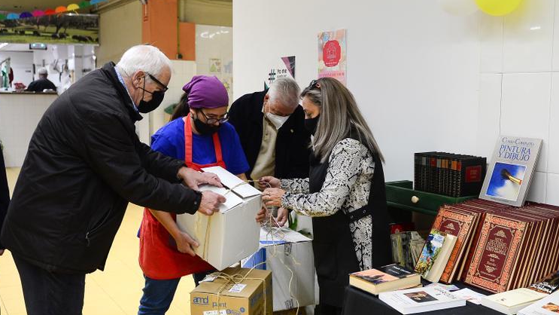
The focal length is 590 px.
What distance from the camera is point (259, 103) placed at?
3797 millimetres

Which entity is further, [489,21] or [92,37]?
[92,37]

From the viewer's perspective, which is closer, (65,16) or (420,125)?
(420,125)

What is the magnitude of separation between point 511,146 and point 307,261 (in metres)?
1.49

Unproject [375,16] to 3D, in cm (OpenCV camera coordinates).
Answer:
(62, -91, 375)

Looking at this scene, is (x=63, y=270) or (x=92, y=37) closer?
(x=63, y=270)

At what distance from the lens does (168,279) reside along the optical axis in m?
2.96

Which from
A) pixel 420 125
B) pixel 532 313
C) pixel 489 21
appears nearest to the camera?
pixel 532 313

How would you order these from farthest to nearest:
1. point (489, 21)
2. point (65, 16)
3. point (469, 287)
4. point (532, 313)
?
1. point (65, 16)
2. point (489, 21)
3. point (469, 287)
4. point (532, 313)

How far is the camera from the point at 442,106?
3.22 meters

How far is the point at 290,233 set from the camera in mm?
3900

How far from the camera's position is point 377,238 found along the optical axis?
281cm

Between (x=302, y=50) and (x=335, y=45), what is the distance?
1.49ft

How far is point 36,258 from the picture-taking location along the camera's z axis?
7.80 feet

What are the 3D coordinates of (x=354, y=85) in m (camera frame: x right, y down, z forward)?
(0.52, -0.49, 3.98)

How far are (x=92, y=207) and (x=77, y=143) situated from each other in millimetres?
262

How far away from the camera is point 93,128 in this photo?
2312 millimetres

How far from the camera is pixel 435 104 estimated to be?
129 inches

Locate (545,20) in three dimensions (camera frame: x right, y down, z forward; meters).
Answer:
(1.22, -0.62, 2.59)

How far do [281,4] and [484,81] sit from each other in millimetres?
2321

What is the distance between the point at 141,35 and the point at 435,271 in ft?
27.0

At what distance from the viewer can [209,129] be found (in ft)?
9.70

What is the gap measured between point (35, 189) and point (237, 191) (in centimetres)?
81
